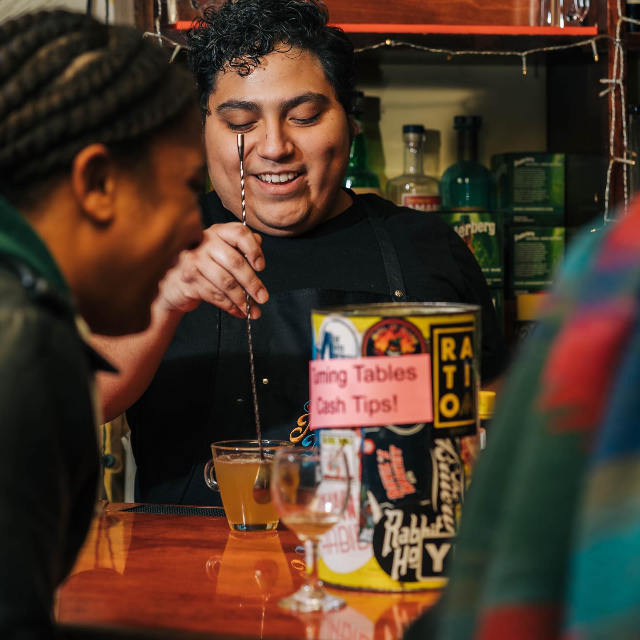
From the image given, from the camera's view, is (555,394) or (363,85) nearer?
(555,394)

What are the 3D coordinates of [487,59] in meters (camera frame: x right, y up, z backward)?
(0.43, 0.67, -2.33)

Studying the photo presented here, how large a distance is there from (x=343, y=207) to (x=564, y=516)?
1572 millimetres

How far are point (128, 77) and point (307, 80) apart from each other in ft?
3.36

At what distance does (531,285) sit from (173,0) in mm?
1063

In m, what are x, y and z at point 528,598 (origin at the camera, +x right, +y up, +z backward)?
(0.08, -0.11, -0.35)

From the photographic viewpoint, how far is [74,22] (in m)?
0.73

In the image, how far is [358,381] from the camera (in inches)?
30.4

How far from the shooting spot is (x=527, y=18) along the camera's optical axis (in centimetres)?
227

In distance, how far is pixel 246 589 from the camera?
835mm

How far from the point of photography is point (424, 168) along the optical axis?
2.39 meters

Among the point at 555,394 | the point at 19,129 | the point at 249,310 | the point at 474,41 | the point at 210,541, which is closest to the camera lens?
the point at 555,394

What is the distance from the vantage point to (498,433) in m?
0.40

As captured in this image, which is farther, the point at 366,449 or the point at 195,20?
the point at 195,20

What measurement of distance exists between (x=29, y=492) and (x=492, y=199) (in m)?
1.85

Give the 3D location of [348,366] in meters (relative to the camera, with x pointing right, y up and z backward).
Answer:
(0.02, -0.04, -0.78)

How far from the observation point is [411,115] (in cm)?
239

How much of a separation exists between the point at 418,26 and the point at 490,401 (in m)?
1.24

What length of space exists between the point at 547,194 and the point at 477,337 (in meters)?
1.45

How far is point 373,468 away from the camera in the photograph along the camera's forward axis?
0.77 m

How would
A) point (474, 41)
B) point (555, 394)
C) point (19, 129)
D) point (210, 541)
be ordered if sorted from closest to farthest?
point (555, 394) → point (19, 129) → point (210, 541) → point (474, 41)

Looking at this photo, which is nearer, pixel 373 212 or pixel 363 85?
pixel 373 212

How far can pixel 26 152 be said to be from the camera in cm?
69
